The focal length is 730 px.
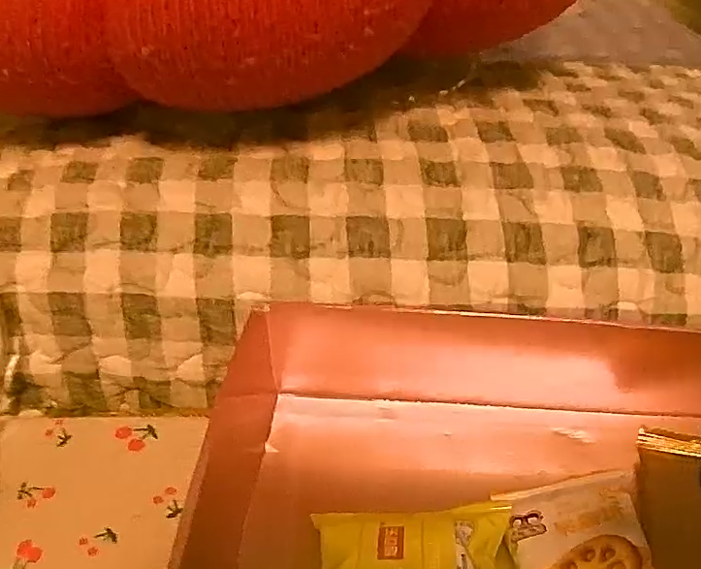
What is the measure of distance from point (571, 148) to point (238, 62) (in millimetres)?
152

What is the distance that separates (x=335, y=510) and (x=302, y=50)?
0.17 meters

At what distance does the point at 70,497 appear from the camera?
9.95 inches

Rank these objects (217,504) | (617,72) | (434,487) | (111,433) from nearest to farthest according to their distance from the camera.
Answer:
(217,504) → (434,487) → (111,433) → (617,72)

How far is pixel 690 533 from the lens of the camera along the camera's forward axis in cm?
21.3

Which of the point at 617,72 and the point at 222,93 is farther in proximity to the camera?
the point at 617,72

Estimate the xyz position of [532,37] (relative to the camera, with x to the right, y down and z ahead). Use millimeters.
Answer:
(118, -173, 464)

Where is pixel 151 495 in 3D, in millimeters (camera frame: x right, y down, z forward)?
(-75, 75, 253)

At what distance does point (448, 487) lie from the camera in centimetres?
25.0

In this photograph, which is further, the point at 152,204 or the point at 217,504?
the point at 152,204

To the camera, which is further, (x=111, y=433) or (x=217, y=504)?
(x=111, y=433)

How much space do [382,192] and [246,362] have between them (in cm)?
9.3

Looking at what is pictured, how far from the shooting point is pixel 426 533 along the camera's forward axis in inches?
8.12

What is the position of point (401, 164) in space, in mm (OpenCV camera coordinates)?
(21, -52, 307)

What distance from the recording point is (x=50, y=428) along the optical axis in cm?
28.0

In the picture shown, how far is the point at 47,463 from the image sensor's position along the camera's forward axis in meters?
0.27

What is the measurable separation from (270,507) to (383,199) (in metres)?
0.13

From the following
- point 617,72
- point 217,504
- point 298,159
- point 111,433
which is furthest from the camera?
point 617,72

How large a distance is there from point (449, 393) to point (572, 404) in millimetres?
50

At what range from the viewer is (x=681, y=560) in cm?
20.4

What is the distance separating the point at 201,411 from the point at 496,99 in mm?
211

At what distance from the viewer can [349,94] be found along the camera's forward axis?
0.36 metres

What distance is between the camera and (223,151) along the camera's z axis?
1.029 ft
